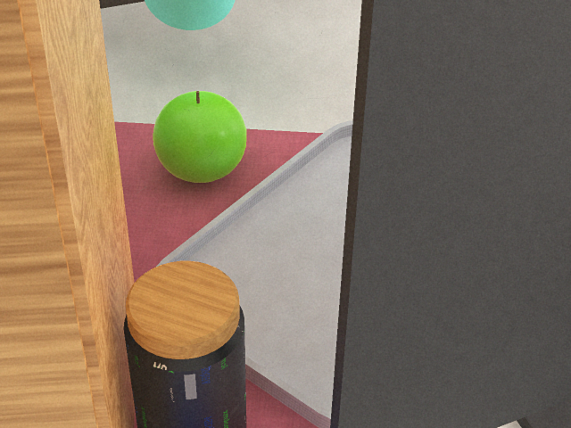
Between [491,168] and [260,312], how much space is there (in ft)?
1.102

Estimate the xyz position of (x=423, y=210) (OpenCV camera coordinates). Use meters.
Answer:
(0.056, -0.001, 0.425)

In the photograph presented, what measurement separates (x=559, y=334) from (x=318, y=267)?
0.258 meters

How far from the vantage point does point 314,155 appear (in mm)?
854

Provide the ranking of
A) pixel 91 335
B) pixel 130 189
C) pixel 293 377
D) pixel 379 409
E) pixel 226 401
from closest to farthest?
pixel 91 335 → pixel 379 409 → pixel 226 401 → pixel 293 377 → pixel 130 189

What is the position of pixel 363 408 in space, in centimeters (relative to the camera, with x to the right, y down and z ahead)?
(3.8, 9.4, 50.5)

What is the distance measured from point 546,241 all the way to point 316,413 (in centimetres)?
23.7

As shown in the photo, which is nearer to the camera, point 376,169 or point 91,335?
point 376,169

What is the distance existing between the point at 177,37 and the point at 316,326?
0.376 meters

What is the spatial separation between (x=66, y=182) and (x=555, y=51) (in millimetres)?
191

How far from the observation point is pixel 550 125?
1.389ft

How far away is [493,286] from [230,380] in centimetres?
16.7

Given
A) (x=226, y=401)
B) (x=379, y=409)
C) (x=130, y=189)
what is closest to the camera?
(x=379, y=409)

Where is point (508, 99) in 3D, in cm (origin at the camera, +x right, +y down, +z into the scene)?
(8.5, -4.4, 40.2)

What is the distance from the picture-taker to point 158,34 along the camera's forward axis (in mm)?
988

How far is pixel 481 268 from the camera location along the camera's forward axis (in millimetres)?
469

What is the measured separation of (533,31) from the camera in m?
0.384

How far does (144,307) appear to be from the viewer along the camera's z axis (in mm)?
558

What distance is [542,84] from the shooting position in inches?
15.94

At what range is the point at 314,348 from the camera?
0.711 metres

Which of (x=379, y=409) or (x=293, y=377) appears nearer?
(x=379, y=409)

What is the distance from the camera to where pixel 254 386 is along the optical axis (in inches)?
27.20
